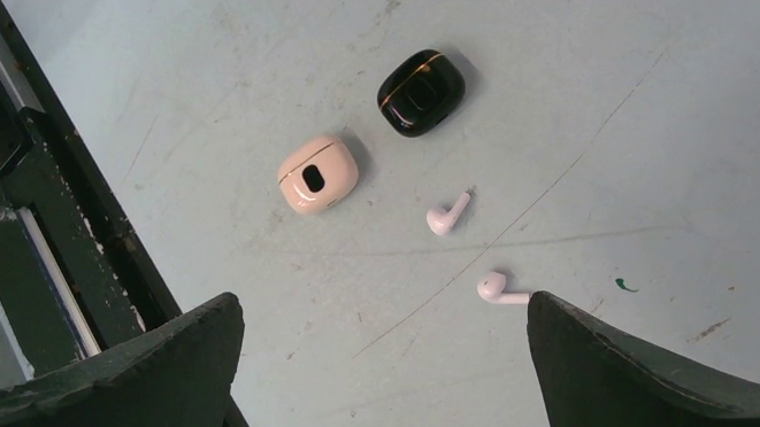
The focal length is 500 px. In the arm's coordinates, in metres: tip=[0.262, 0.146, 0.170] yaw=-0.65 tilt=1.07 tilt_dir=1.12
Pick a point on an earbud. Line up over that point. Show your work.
Earbud: pixel (493, 281)
Where the gripper would land: (476, 309)
Error right in the image: about 0.013 m
Error up in the image: about 0.016 m
Image right, in the arm's axes = (cos(yaw), sin(yaw)) = (cos(-0.65), sin(-0.65)) = (0.796, -0.605)
Image up, in the arm's axes = (-sin(yaw), cos(yaw)) = (0.605, 0.796)
Move = error right * image right + error up * image up = 0.013 * (0.796, -0.605) + 0.016 * (0.605, 0.796) = (0.020, 0.005) m
Goal = tip + move = (0.262, 0.146) + (0.020, 0.005) = (0.282, 0.151) m
Length of the move = sqrt(0.020^2 + 0.005^2) = 0.021 m
Lined up to begin with (within 0.02 m)? 0.021 >= 0.02, so no
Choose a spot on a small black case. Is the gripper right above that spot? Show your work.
Small black case: pixel (422, 92)
Where the gripper would land: (476, 309)
Error right in the image: about -0.024 m
Error up in the image: about 0.132 m
Image right, in the arm's axes = (cos(yaw), sin(yaw)) = (cos(-0.65), sin(-0.65)) = (0.796, -0.605)
Image up, in the arm's axes = (-sin(yaw), cos(yaw)) = (0.605, 0.796)
Move = error right * image right + error up * image up = -0.024 * (0.796, -0.605) + 0.132 * (0.605, 0.796) = (0.061, 0.120) m
Goal = tip + move = (0.262, 0.146) + (0.061, 0.120) = (0.323, 0.266) m
Length of the move = sqrt(0.061^2 + 0.120^2) = 0.135 m
Lined up (within 0.02 m)? 0.135 >= 0.02, so no
